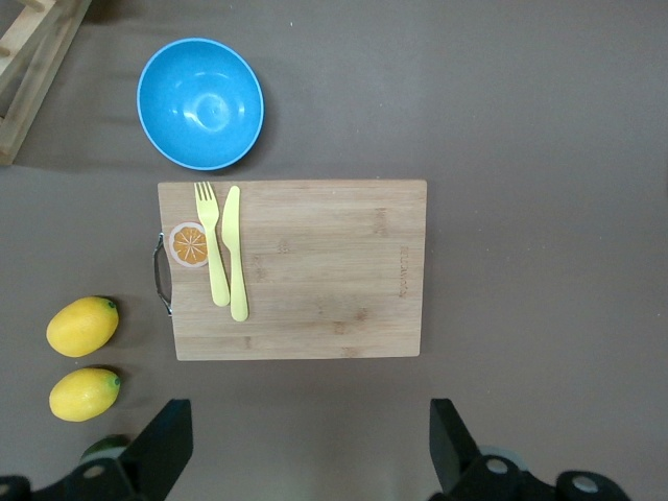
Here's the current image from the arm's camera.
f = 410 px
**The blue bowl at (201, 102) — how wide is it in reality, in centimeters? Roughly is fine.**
The blue bowl at (201, 102): about 14 centimeters.

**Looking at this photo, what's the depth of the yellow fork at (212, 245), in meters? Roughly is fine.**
Estimated at 0.50 meters.

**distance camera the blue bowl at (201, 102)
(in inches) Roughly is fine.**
It's about 18 inches away.

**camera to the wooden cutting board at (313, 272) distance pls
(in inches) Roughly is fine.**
Its depth is about 20 inches.

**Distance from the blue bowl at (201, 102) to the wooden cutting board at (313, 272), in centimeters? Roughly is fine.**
~24 centimeters

